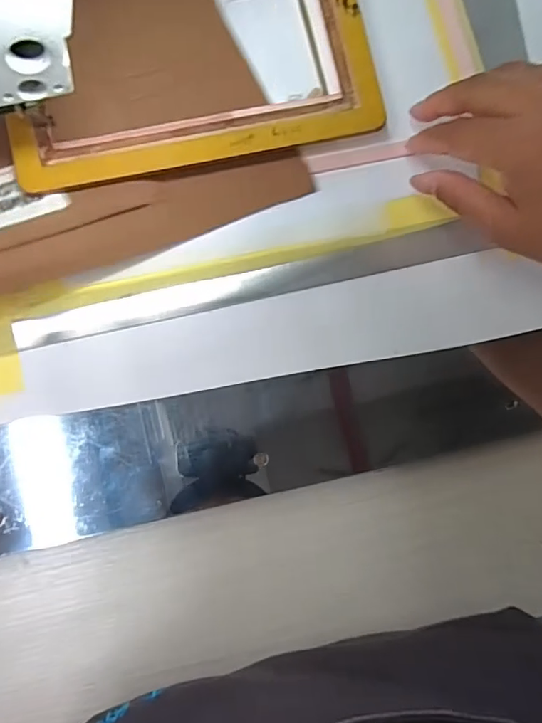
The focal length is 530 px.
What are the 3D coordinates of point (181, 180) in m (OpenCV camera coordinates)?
(-0.058, -0.113, 0.334)

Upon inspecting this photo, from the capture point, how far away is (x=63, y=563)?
0.974 feet

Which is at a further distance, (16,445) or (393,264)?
(393,264)

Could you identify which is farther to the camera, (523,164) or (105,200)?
(105,200)

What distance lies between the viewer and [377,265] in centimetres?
35.2

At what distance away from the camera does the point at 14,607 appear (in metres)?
0.290

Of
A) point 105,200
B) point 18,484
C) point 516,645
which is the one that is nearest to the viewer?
point 516,645

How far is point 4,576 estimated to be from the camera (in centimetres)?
28.9

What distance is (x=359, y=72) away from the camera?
35.2 centimetres

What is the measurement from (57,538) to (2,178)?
221 mm

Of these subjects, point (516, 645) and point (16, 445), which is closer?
point (516, 645)

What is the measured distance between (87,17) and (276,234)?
18.3 centimetres

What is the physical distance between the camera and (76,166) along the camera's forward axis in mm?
317

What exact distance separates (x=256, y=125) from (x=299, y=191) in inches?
1.89

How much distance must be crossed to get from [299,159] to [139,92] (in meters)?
0.112

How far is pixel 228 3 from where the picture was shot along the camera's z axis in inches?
14.51

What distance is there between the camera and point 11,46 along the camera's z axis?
0.223 m

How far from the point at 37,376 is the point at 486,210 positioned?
274 mm

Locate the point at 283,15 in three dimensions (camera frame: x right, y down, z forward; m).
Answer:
(0.006, -0.232, 0.374)

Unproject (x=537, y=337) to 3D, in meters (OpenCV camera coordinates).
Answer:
(0.191, -0.016, 0.412)

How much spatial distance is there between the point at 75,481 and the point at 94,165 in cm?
19.2

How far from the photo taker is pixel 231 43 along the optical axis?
0.365m

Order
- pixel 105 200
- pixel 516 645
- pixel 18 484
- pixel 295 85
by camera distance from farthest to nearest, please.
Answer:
pixel 295 85, pixel 105 200, pixel 18 484, pixel 516 645
